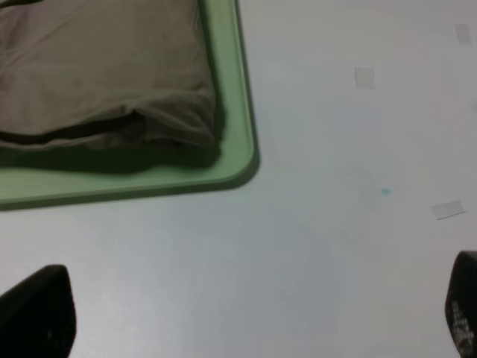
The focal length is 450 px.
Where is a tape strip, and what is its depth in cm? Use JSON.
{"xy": [450, 209], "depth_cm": 38.6}
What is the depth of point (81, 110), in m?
0.370
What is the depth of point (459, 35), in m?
0.493
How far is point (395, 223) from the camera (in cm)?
38.1
